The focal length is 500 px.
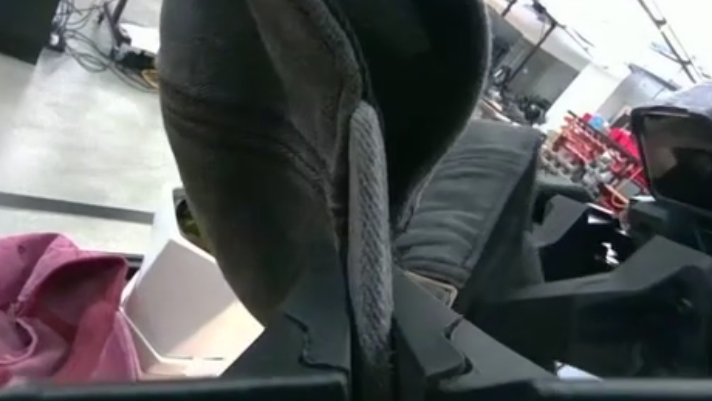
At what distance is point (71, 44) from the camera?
2.889 m

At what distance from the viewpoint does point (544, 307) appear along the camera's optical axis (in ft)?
0.617

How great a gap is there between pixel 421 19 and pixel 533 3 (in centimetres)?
476.7

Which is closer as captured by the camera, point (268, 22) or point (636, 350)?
point (268, 22)

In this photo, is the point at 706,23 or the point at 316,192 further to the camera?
the point at 706,23

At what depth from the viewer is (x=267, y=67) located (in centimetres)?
11.3

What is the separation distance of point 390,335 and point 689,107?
184 mm

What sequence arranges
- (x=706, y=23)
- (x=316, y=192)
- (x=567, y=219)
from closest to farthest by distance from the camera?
(x=316, y=192) → (x=567, y=219) → (x=706, y=23)

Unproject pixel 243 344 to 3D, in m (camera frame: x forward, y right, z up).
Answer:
(0.482, -0.110, -0.140)

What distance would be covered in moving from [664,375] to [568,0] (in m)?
4.748

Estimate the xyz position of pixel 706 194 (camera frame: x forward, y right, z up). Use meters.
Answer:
(0.209, 0.138, 0.003)

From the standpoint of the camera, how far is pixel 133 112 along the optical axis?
9.019 ft

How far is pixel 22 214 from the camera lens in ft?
5.528

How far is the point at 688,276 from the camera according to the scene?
18.5 centimetres

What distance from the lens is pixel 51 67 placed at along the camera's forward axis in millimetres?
2580

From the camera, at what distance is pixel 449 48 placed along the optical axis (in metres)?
0.118

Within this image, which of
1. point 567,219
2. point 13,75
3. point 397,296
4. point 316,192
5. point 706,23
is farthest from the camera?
point 706,23

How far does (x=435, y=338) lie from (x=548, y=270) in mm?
183

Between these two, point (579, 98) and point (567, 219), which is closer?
point (567, 219)

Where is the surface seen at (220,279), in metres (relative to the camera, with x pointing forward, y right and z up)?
(0.395, -0.109, -0.063)

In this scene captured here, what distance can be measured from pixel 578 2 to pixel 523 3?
419mm

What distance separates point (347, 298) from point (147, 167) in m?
2.557

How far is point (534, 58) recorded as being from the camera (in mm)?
4414
